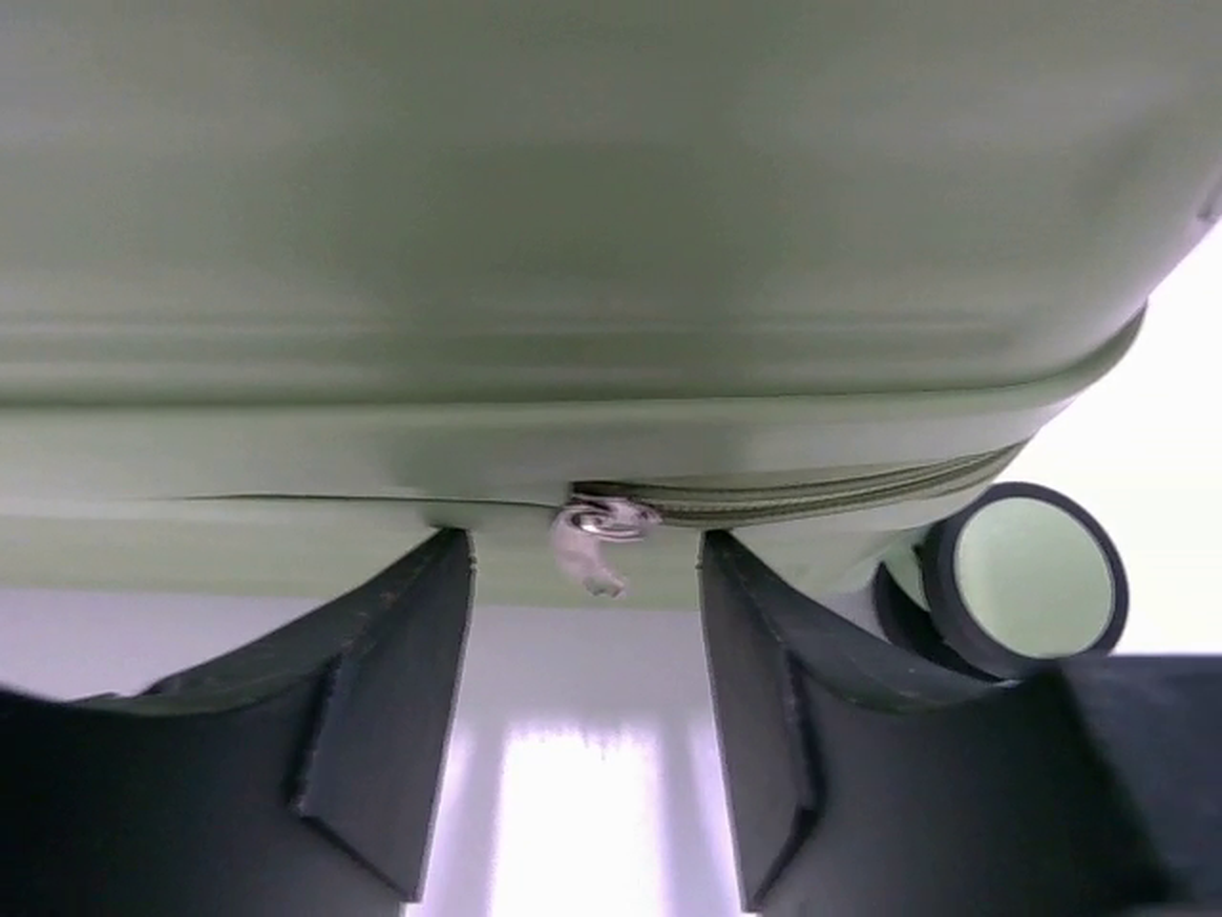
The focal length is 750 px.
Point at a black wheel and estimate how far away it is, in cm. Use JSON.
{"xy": [1026, 579], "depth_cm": 20.9}
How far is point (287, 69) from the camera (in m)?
0.064
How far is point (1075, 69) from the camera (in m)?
0.066
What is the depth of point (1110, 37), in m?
0.064
